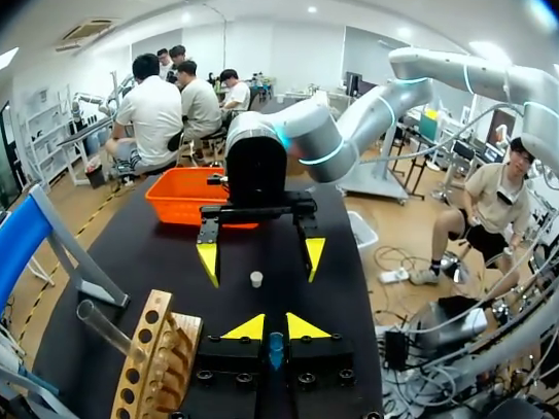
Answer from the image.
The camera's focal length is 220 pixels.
Distance of the rack located at [145, 372] from the lens?
1. 0.17 m
2. 0.10 m

1

How far from the camera would you say the tube located at [104, 327] is?
1. 0.21 m
2. 0.13 m

2

Judging from the image, how far is the surface at [347, 284] from the tube located at [104, 327]?
1. 0.25 m
2. 0.41 m
3. 1.07 m
4. 0.66 m

2

Given the surface at [389, 376] and the surface at [148, 222], return the one farther from the camera.
1. the surface at [389, 376]
2. the surface at [148, 222]

1

Camera-to-surface at [347, 284] range?
1. 0.28 m
2. 0.58 m
3. 0.82 m
4. 0.40 m

4

